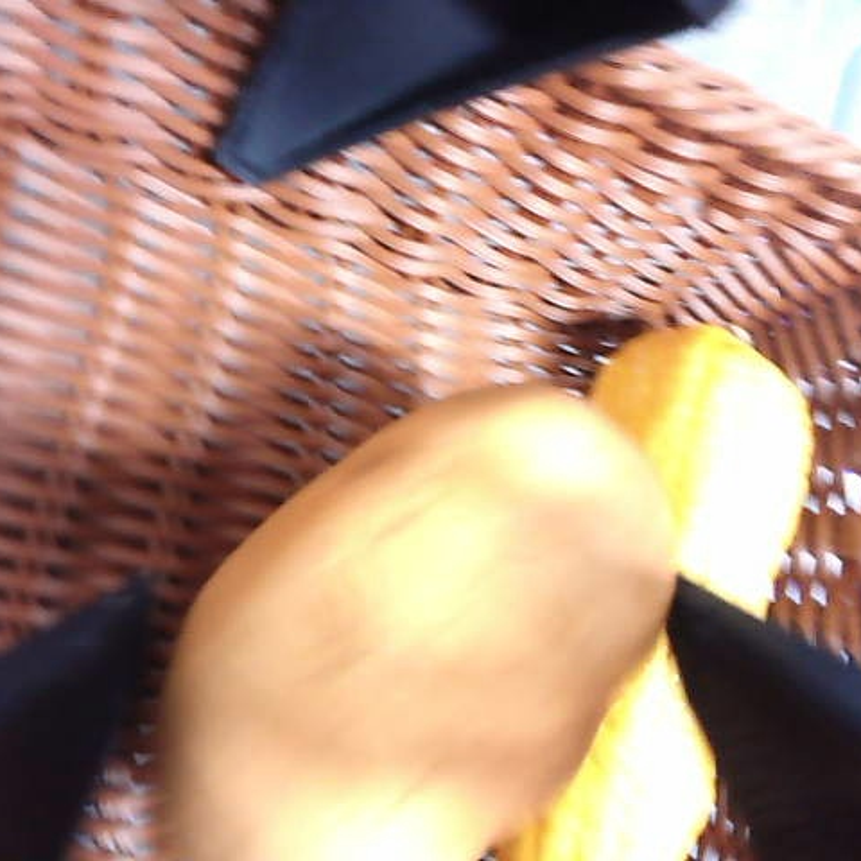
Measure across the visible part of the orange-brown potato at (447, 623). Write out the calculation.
True size ≈ 6.5 cm
Edge pixels: (185, 623), (660, 623)
Apparent size = 660 - 185 = 475 px
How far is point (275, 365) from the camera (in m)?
0.186
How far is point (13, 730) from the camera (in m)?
0.090
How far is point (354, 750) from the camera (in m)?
0.096
